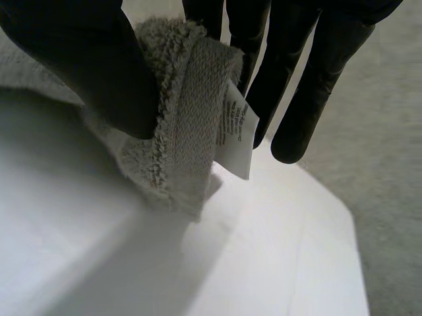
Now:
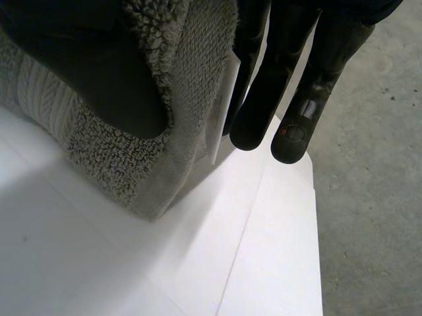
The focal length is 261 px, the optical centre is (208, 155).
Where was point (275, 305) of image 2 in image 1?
out of view
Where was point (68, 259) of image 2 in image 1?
out of view
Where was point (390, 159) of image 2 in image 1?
out of view
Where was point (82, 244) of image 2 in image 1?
out of view
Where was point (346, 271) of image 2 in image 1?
out of view
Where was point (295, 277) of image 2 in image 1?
out of view
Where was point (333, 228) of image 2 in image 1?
[390, 283]
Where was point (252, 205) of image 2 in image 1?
[293, 288]
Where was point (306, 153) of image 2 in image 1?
[345, 207]
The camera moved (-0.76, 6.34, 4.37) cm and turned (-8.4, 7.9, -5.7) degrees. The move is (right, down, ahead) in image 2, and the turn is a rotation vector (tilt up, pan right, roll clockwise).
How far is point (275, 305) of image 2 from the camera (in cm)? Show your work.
Match in image 1: out of view, so can't triangulate
Depth ≈ 23.2 cm
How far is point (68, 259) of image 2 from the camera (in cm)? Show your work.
Match in image 1: out of view, so can't triangulate
Depth ≈ 14.1 cm
